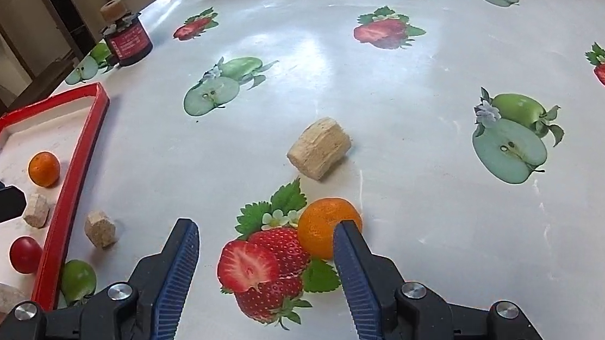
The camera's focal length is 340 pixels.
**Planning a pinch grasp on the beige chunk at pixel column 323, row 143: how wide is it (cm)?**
3.9 cm wide.

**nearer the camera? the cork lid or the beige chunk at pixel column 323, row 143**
The beige chunk is closer to the camera.

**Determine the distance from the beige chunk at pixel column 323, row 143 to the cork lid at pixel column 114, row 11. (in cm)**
It's about 34.4 cm.

